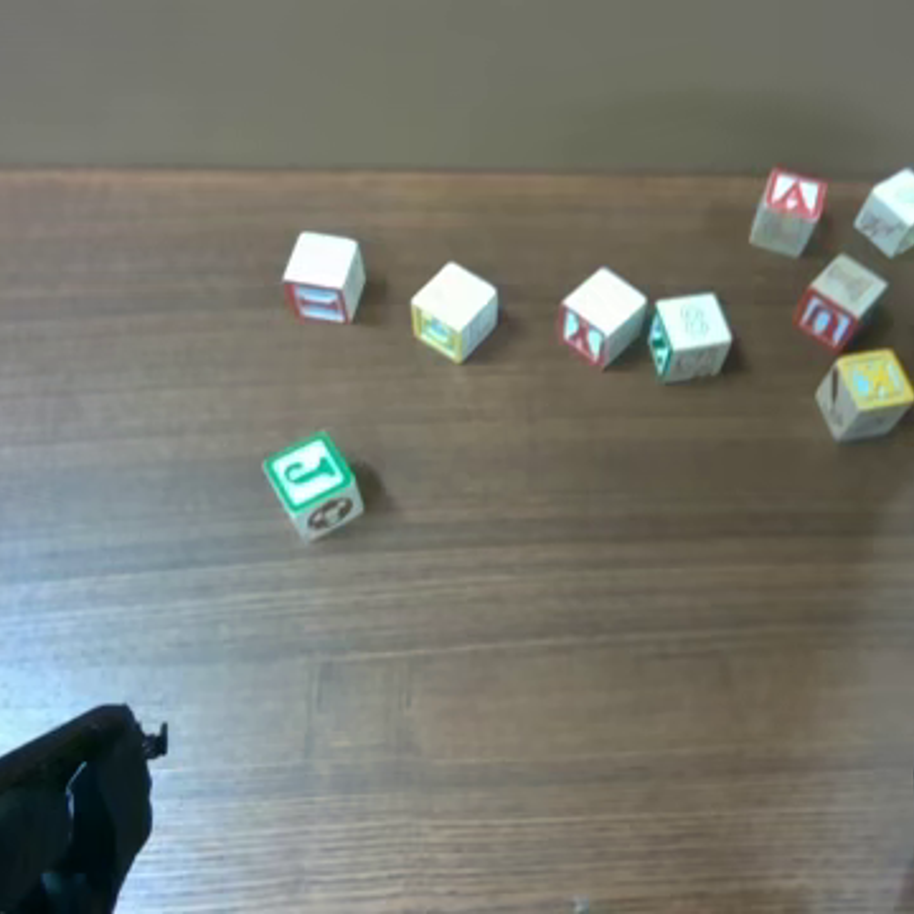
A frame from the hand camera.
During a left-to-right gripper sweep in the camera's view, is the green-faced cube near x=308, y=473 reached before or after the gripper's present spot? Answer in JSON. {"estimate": "before"}
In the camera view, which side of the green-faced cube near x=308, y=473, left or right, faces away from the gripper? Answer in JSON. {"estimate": "left"}
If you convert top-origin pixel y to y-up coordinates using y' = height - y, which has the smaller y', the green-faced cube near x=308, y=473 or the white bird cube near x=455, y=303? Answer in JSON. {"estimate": "the green-faced cube"}
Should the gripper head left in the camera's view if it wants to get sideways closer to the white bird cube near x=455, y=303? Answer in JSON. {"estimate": "yes"}
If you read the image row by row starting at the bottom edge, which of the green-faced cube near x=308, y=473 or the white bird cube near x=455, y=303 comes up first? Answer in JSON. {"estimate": "the green-faced cube"}
